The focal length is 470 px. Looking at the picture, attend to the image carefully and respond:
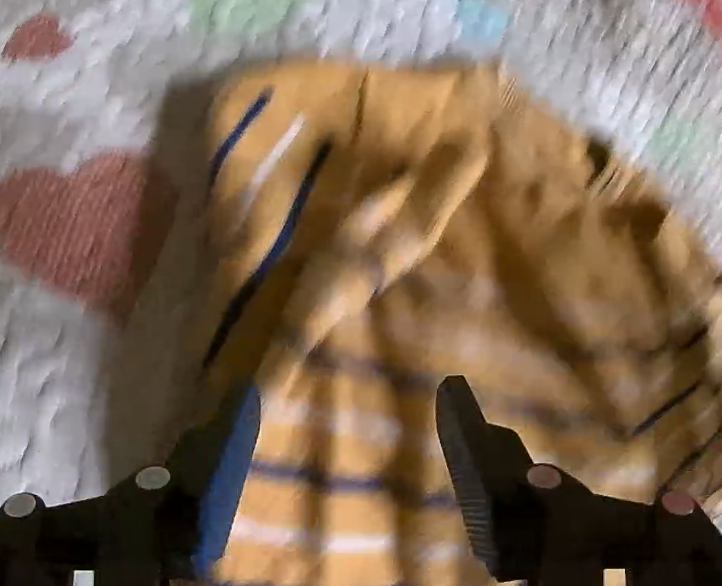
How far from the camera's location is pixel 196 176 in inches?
8.33

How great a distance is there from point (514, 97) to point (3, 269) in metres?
0.307

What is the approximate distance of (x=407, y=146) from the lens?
24.4 cm

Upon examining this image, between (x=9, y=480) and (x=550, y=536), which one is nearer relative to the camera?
(x=550, y=536)

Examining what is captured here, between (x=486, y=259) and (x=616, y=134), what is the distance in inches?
10.11

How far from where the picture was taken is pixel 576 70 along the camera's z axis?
1.094 ft

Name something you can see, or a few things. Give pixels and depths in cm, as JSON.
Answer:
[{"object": "yellow shirt", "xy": [428, 301], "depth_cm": 20.0}]

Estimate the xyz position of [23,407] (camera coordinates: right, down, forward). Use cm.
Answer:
(-13.0, 4.7, 14.2)

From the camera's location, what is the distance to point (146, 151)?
0.205 metres

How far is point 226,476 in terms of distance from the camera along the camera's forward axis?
8.4cm

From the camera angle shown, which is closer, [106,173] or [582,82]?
[106,173]

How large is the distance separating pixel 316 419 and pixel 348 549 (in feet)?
0.171

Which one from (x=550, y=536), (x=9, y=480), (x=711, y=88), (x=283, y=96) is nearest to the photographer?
(x=550, y=536)

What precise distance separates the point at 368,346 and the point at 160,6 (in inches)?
9.19

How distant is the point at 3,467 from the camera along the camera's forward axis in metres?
0.130

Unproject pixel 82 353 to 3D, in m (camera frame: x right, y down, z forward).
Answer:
(-0.110, 0.026, 0.161)

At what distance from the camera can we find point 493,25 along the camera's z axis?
30.0cm

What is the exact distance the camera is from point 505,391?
19.4cm
